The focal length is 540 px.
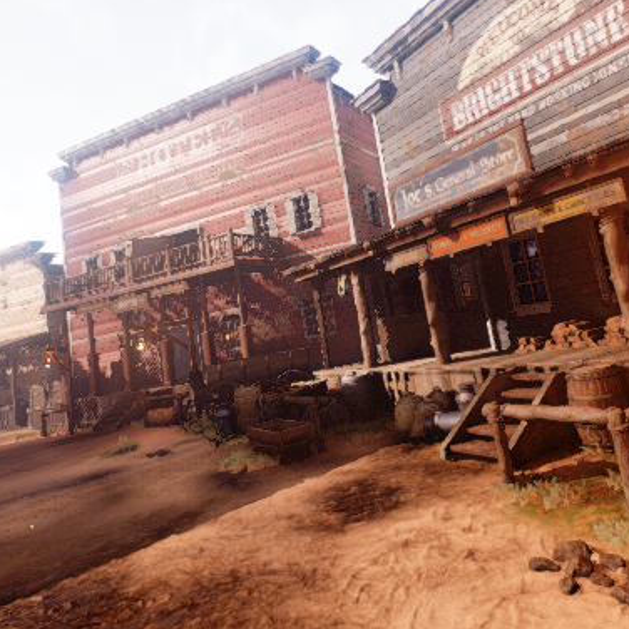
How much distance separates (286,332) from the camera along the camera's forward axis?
21149 mm

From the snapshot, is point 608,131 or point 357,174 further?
point 357,174

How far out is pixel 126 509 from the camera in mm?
8688

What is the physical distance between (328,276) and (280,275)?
7027mm

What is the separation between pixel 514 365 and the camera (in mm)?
8473

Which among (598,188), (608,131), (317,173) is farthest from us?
(317,173)

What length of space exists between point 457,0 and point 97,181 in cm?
2099

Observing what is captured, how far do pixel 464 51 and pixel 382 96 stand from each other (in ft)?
9.39

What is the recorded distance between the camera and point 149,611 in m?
5.17

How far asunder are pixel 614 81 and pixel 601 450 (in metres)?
5.92

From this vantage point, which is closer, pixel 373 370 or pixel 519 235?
pixel 519 235

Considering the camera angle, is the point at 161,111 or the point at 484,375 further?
the point at 161,111

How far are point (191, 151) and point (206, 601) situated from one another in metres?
21.1

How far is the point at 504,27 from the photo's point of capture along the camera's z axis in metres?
9.74

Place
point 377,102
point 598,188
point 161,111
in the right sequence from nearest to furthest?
point 598,188 < point 377,102 < point 161,111

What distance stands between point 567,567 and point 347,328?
15.7m

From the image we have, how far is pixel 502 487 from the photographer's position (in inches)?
236

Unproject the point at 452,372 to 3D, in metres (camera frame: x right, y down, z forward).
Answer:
(2.58, 1.00, 9.90)

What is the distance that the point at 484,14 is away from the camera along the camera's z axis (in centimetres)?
1012

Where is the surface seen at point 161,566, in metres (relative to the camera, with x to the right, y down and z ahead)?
(-1.50, 2.48, 6.13)

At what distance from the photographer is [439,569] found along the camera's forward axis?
4659 mm

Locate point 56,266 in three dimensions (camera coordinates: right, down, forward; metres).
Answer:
(-13.83, -2.88, 30.69)

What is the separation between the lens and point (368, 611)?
14.1 feet
